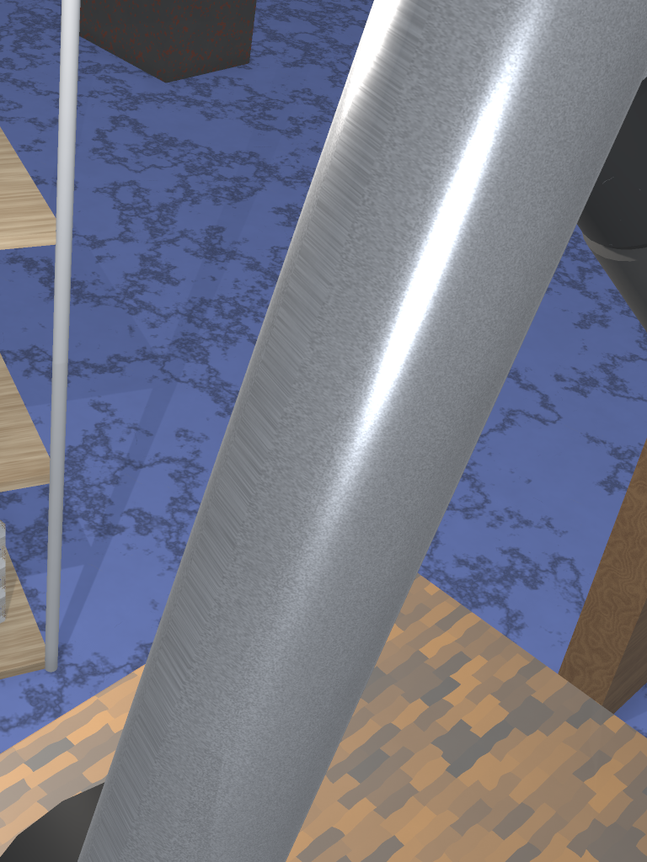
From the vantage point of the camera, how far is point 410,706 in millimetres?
781

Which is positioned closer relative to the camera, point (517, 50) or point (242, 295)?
point (517, 50)

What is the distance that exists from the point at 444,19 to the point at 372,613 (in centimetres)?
14.6

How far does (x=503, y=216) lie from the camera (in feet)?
0.87

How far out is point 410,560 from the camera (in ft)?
1.05

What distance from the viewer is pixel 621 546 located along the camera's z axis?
1531mm

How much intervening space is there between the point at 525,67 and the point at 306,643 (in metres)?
0.15

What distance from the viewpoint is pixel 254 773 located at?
1.118ft

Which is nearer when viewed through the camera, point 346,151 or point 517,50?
point 517,50

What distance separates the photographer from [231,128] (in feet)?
10.13

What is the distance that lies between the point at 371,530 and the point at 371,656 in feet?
0.16

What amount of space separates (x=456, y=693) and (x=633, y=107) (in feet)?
1.62

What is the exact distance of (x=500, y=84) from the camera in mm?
252

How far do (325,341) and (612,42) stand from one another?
0.287 ft

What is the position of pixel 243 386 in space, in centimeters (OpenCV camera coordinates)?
(-2.0, -1.1, 31.8)

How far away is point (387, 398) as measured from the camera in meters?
0.29

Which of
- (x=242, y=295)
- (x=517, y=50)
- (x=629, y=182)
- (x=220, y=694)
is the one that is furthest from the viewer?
(x=242, y=295)

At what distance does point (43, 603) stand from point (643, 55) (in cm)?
157.6

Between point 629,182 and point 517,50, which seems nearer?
point 517,50

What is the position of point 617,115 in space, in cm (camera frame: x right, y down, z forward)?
(6.2, -6.6, 26.7)

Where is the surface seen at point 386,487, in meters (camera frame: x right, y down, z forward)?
(0.015, 0.013, 0.298)

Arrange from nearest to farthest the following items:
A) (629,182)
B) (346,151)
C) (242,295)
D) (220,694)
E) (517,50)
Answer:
(517,50) < (346,151) < (220,694) < (629,182) < (242,295)

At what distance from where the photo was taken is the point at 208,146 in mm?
2985
